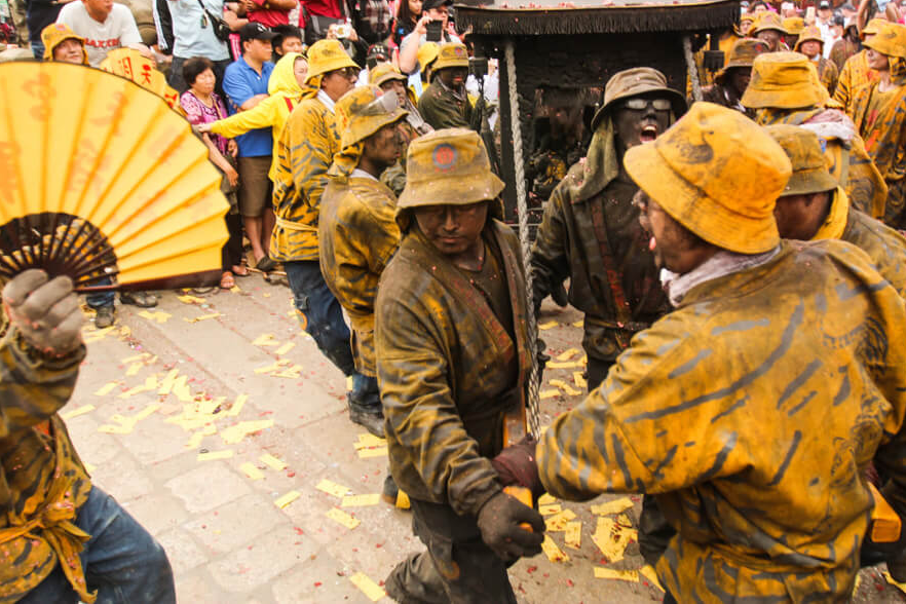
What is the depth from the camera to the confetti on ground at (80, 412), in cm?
526.2
